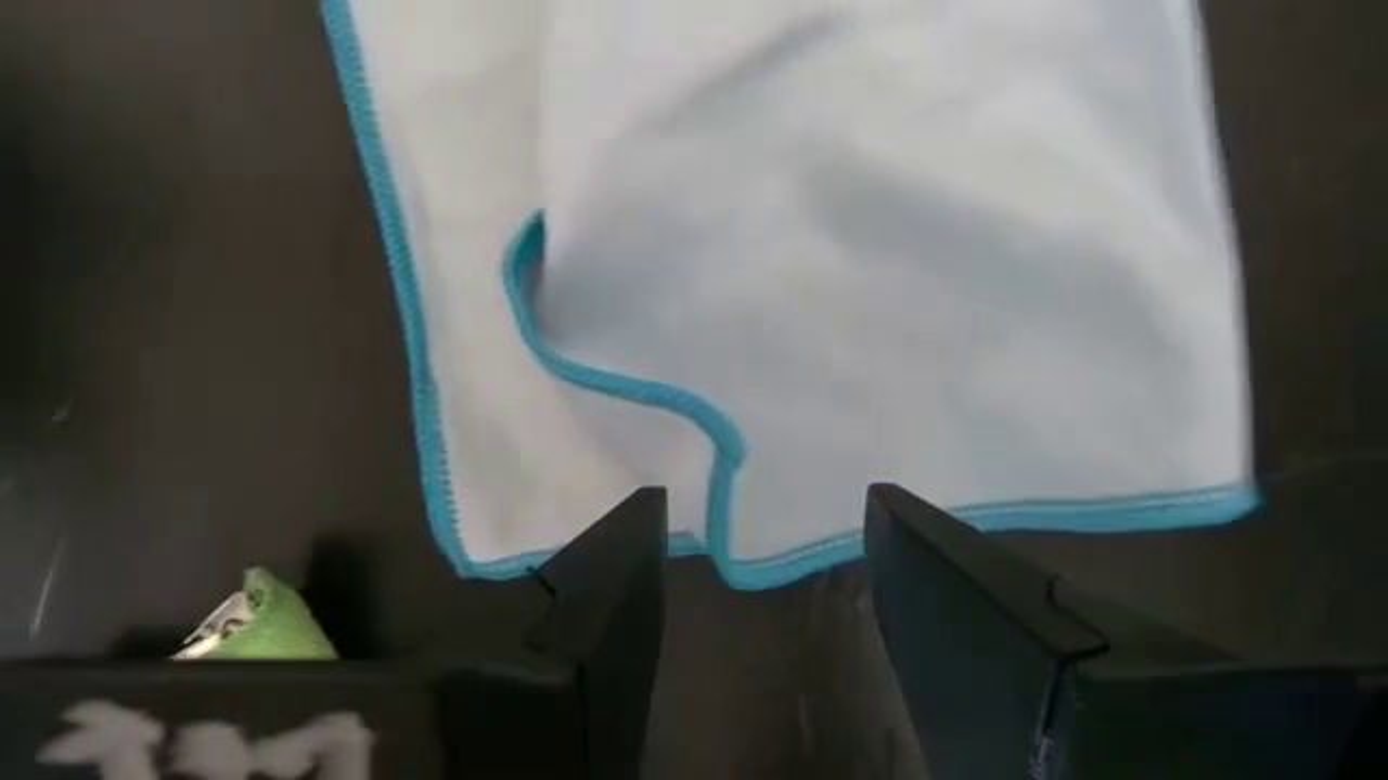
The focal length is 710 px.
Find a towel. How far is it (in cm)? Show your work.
Position in the image: (864, 274)
Opposite edges: (397, 293), (1239, 293)
Span in pixels = 1239 - 397 = 842 px
Actual span ≈ 18.5 cm
Depth = focal length * actual span / span in pixels = 710 * 18.5 / 842 = 15.6 cm
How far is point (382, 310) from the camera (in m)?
0.176
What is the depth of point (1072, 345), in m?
0.148
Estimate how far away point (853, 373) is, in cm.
15.7
